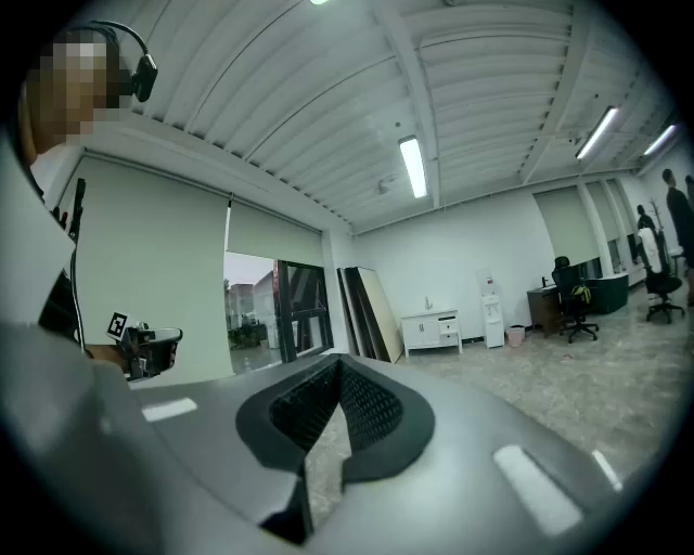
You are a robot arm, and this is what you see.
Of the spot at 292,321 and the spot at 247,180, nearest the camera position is the spot at 247,180.
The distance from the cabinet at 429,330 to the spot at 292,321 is 2.34 m.
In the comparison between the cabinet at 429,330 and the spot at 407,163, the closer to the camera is the spot at 407,163.
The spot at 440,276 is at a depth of 3.02 m.
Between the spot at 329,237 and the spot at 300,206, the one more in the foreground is the spot at 300,206.
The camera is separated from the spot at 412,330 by 2.78 m.
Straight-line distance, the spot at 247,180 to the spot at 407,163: 1.89 m.
